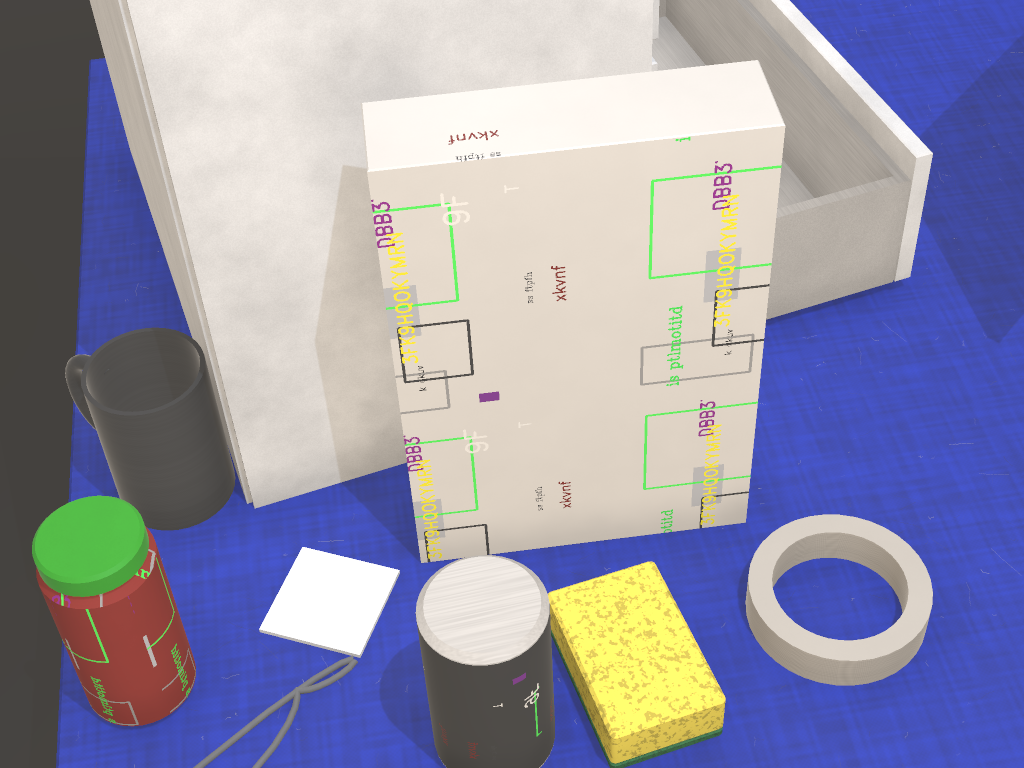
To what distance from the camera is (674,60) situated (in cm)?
126.9

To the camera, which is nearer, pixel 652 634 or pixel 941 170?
pixel 652 634

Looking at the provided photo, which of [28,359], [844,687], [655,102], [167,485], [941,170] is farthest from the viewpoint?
[28,359]

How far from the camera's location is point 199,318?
867mm

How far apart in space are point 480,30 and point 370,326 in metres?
0.20

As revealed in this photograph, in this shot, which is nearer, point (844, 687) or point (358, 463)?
point (844, 687)

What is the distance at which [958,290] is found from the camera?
3.561 feet

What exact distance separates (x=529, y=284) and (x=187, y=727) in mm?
315

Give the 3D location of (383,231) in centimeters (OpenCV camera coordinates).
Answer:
(-6.2, -7.3, 75.4)

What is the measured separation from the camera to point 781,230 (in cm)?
100.3

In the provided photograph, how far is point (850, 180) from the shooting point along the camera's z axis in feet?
3.54

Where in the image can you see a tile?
(330,602)

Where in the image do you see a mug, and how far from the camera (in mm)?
[161,442], 910 mm

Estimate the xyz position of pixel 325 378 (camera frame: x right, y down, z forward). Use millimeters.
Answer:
(-110, -3, 921)

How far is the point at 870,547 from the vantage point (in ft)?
2.98

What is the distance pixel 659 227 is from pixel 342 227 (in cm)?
18.2

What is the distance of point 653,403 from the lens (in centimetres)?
86.4

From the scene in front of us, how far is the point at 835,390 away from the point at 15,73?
186.3 cm

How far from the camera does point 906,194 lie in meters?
1.02
